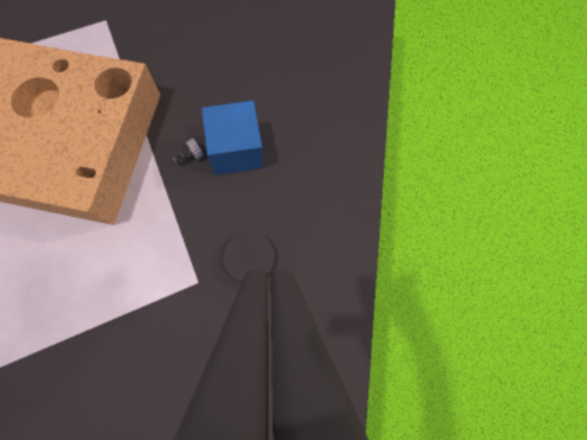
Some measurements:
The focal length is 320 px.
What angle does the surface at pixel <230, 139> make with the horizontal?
0 deg.
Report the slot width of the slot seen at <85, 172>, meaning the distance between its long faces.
1.1 centimetres.
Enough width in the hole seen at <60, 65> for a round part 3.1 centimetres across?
No.
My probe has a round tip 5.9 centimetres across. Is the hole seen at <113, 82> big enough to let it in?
No.
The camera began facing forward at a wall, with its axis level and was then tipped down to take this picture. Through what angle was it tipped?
75 deg.
